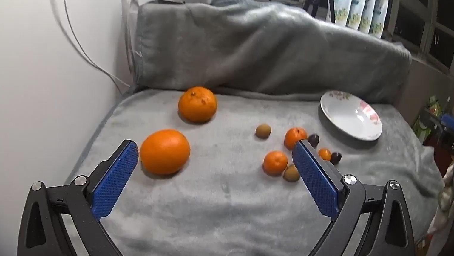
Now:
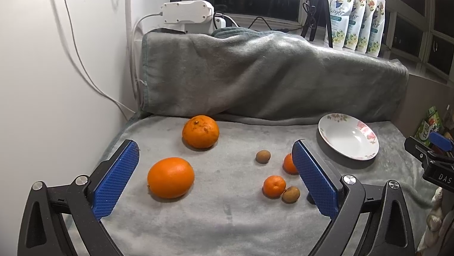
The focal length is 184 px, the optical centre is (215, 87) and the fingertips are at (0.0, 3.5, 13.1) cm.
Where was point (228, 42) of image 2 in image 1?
[228, 11]
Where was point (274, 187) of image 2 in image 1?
[276, 163]
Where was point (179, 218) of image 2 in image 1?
[173, 196]
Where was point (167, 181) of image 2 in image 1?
[161, 155]
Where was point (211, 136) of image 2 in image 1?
[209, 108]
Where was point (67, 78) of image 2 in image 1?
[59, 48]
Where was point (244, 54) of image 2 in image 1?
[244, 24]
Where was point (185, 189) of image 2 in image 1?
[181, 164]
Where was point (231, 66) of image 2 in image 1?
[230, 35]
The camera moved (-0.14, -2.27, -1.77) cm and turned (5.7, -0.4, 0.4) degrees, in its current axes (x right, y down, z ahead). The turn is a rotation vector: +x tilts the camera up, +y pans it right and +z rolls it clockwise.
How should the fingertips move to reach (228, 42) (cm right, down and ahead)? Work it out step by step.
In image 1: (228, 11)
Lens distortion: too large to triangulate
Depth by eye ≈ 36.2 cm
Right of the camera ≈ 2.6 cm
Down from the camera ≈ -9.0 cm
Offset = (right, down, depth) − fingertips = (2.6, -9.0, 36.2) − (0.0, 3.5, 13.1) = (2.6, -12.5, 23.1) cm
If I closed now, would that point be between the fingertips? no
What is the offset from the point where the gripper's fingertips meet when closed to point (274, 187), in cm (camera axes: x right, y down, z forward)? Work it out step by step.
In image 1: (276, 163)
Lens distortion: too large to triangulate
Depth by eye ≈ 24.6 cm
Right of the camera ≈ 9.2 cm
Down from the camera ≈ 15.6 cm
Offset = (right, down, depth) − fingertips = (9.2, 15.6, 24.6) − (0.0, 3.5, 13.1) = (9.2, 12.1, 11.5) cm
If I closed now, would that point be between the fingertips? no
